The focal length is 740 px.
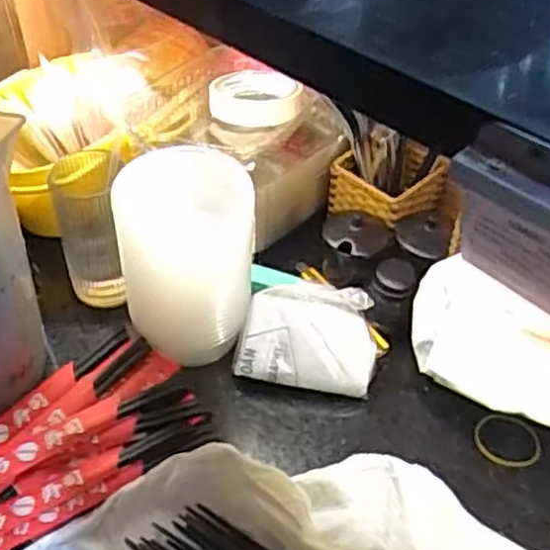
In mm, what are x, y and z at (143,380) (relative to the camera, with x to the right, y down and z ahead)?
(-114, 91, 645)

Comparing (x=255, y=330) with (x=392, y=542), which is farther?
(x=255, y=330)

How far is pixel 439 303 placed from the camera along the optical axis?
0.630 metres

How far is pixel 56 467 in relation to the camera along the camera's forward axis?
0.584 m

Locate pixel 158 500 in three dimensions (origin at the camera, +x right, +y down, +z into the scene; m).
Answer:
(-0.090, 0.171, 0.578)

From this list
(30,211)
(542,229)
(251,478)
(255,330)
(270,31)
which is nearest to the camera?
(542,229)

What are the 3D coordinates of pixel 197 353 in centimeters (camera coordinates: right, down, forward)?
(-6.6, 6.6, 63.3)

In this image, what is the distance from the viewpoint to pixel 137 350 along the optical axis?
2.173 ft

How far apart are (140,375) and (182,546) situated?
0.487 feet

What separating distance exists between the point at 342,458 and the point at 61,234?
0.362 m

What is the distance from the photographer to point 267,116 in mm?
688

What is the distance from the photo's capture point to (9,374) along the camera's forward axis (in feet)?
1.986

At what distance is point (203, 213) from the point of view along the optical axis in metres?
0.596

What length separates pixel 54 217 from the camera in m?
0.726

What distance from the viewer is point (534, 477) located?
61.6cm

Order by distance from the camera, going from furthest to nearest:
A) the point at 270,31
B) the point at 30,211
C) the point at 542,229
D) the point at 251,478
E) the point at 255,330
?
the point at 30,211 > the point at 255,330 > the point at 251,478 > the point at 270,31 > the point at 542,229

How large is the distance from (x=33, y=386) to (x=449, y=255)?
0.378m

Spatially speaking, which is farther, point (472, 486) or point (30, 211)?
point (30, 211)

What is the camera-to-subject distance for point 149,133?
2.232 feet

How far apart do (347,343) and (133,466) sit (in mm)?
199

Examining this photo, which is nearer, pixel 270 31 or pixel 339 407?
pixel 270 31

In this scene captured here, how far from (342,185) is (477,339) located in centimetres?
19.8

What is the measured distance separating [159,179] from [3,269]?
138mm
